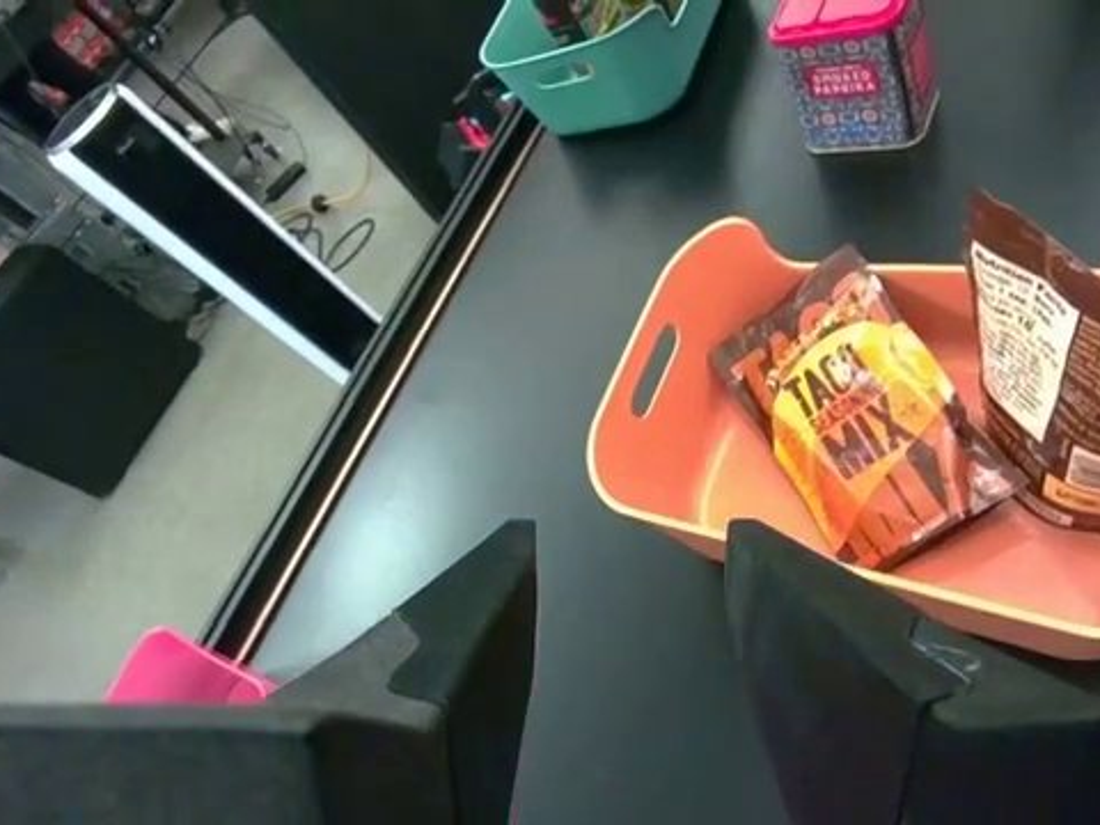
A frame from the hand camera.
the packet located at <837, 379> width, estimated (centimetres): 7.4
